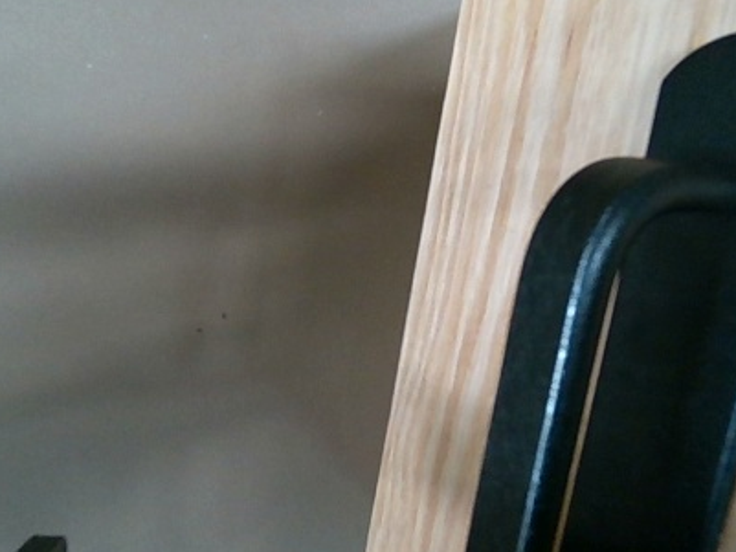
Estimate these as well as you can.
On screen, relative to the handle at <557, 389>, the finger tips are lower.
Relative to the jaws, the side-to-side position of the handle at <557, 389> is 5 centimeters to the right.
